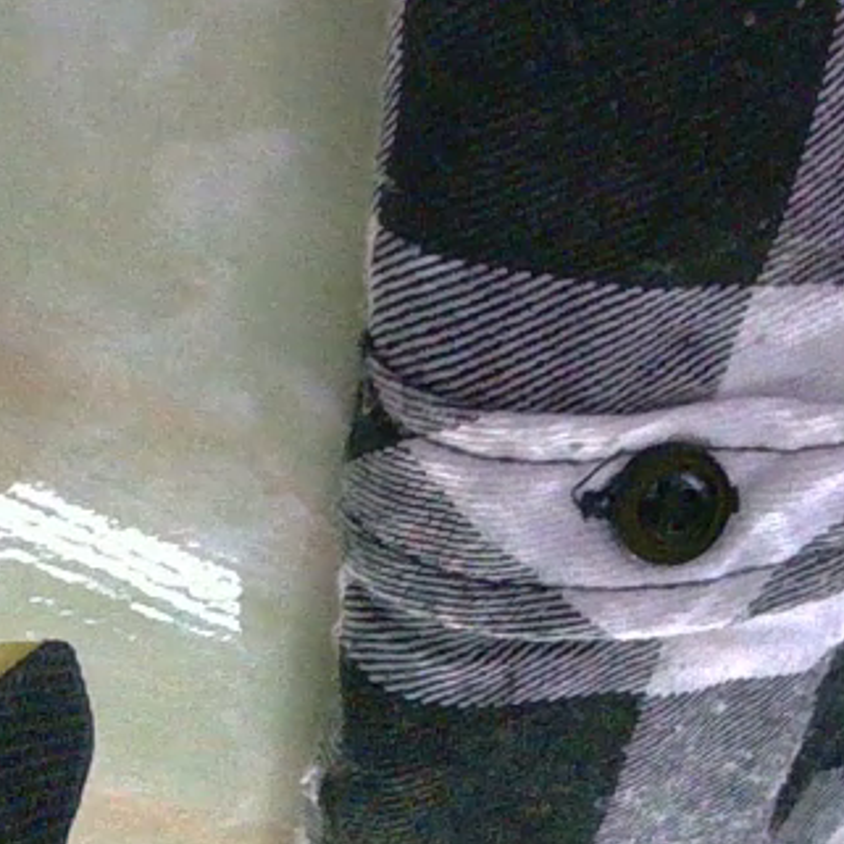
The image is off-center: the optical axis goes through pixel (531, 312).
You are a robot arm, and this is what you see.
Where in 3D space is the snap button, relative to the camera? Use the camera axes x right, y up, z forward and give the answer in centimeters.
[1.3, -1.9, 10.0]
